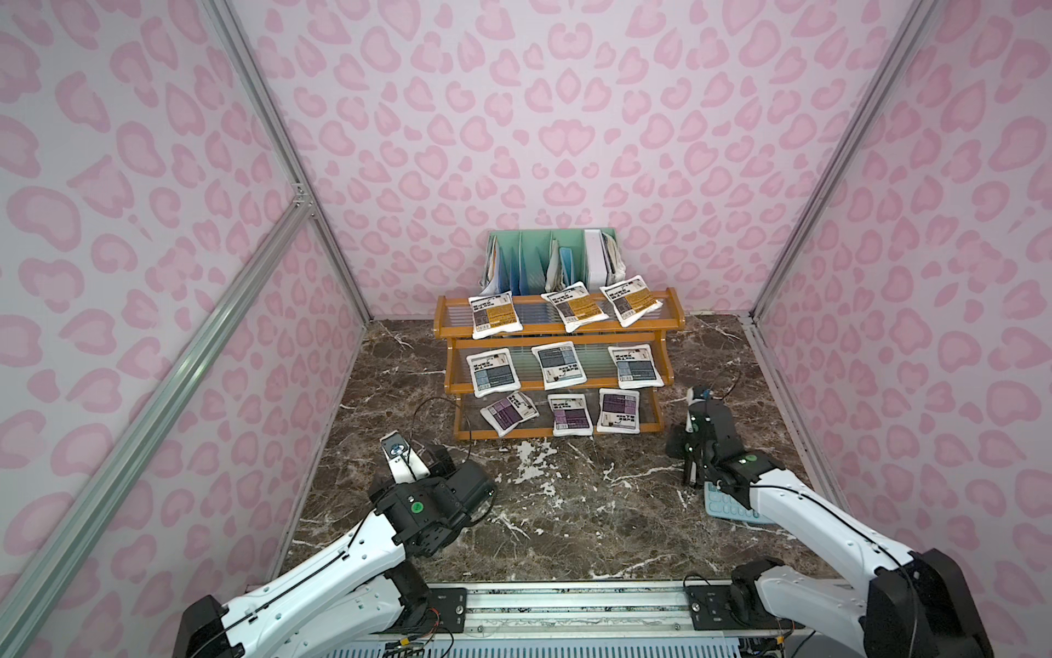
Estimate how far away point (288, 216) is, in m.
0.891
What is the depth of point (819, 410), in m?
1.025
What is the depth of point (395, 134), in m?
0.880
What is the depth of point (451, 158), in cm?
92.2
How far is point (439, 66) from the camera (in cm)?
79.6
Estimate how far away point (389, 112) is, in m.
0.853
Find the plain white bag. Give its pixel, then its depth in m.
(504, 413), 0.984 m
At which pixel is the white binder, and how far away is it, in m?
(596, 270), 0.964 m
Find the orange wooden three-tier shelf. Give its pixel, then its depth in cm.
(570, 363), 91.3 cm
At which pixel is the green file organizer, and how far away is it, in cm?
(525, 261), 112.4 cm
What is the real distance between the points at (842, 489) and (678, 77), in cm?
96.4
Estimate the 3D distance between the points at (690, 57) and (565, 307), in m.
0.536
